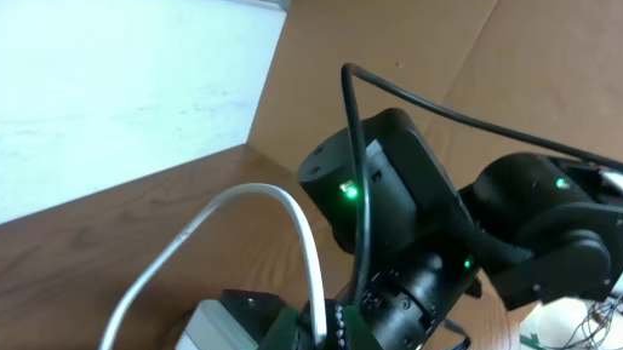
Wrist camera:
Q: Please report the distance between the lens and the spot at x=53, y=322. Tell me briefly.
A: 18.5 in.
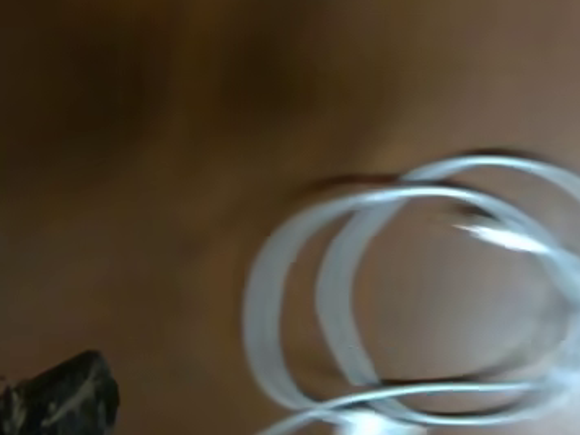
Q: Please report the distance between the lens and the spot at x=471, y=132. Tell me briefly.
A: 7.0 in.
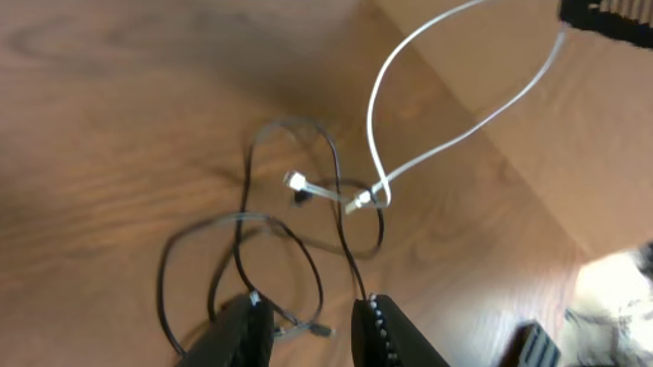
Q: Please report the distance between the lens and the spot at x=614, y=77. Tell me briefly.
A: 30.2 in.
